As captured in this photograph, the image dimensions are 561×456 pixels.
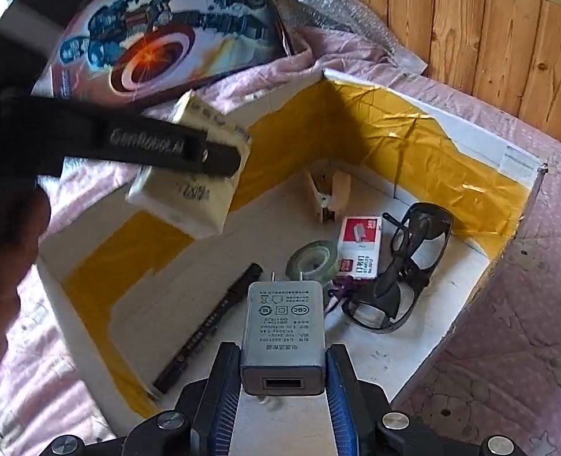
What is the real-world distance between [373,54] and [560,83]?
333 mm

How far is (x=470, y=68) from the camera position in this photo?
492 millimetres

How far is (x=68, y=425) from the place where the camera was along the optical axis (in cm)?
22.6

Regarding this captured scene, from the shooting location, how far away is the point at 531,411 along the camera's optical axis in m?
0.195

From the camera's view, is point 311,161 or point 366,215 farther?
point 311,161

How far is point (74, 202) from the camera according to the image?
420 mm

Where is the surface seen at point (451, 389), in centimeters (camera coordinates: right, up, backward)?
(12.7, -11.7, -22.2)

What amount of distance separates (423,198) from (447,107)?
0.790 ft

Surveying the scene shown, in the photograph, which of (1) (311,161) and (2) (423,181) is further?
(1) (311,161)

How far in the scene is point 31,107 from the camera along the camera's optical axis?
81mm

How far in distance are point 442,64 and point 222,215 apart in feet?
1.746

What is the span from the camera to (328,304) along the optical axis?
272mm

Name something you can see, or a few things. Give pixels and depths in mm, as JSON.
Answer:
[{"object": "box", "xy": [507, 171], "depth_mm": 233}, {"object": "charger", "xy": [285, 326], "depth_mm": 121}]

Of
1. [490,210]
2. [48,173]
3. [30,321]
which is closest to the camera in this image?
[48,173]

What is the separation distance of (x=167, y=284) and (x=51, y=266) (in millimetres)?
115

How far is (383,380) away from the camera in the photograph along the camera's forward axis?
0.768ft

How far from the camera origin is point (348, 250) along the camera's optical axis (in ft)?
0.980

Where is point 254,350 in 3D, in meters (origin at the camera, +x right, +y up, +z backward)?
(-0.009, -0.041, -0.115)
